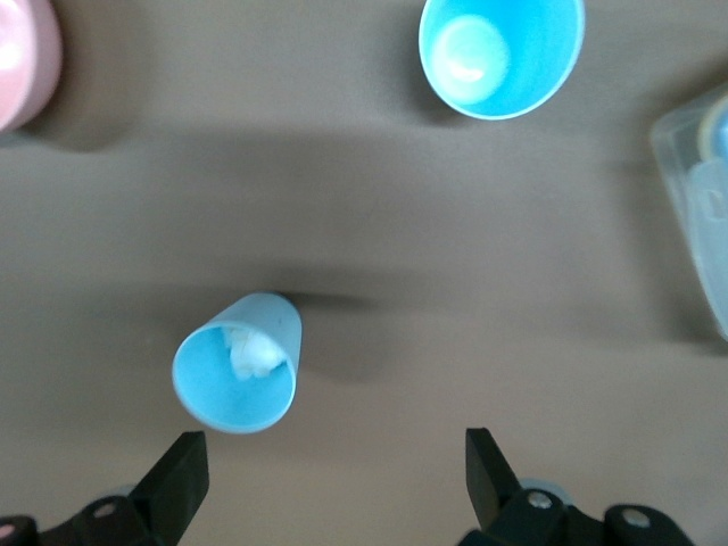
Assess if point (298, 232) is at a larger distance from the camera than point (471, 490). Write 1 for yes and 0 for no.
Answer:
1
Which of these two is further from the camera: point (75, 430), point (337, 191)?
Answer:
point (75, 430)
distance camera point (656, 279)
Use m. Roughly is fine.
Answer:
0.32 m
How far is point (337, 191) located from point (298, 232) in m? Roughly is fine.
Answer:
0.04 m
